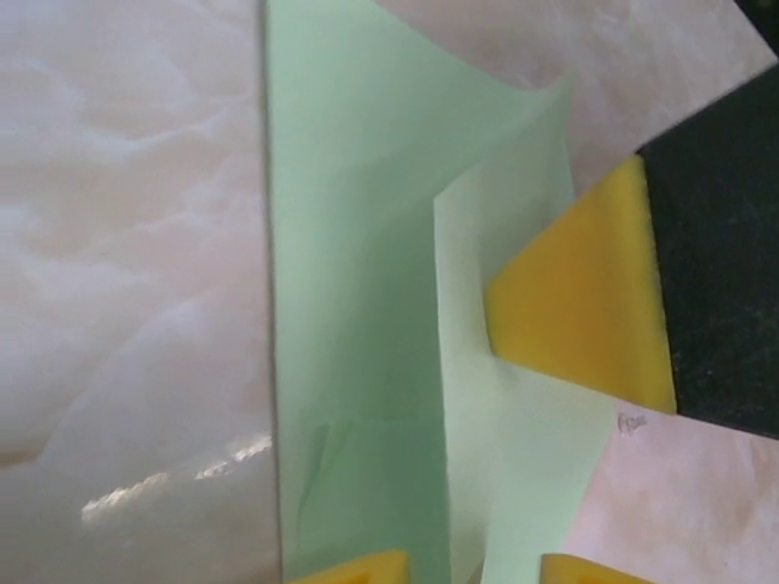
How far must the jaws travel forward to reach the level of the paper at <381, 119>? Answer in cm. 7.7 cm
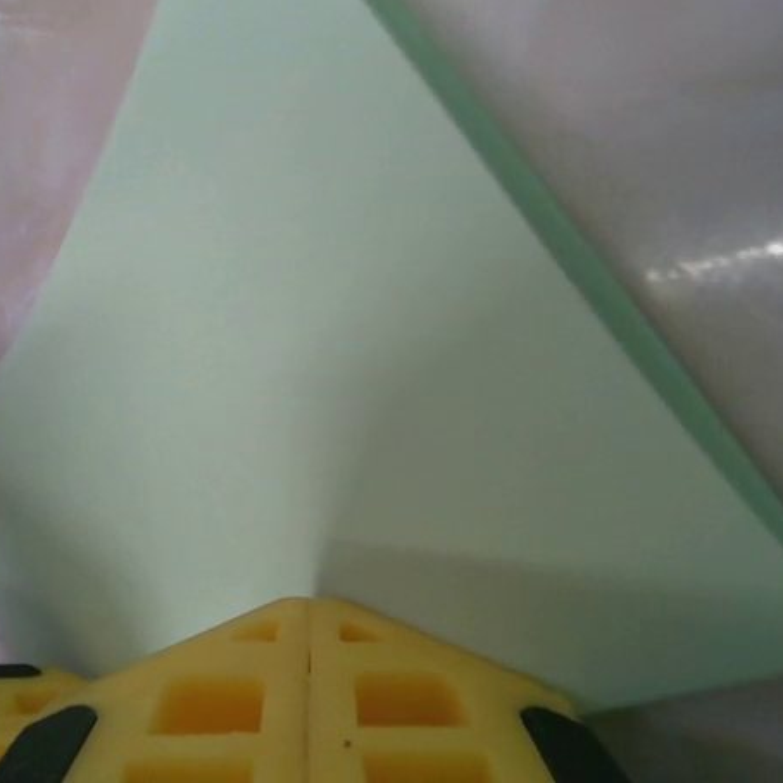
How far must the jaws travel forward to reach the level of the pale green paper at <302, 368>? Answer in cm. 0.9 cm
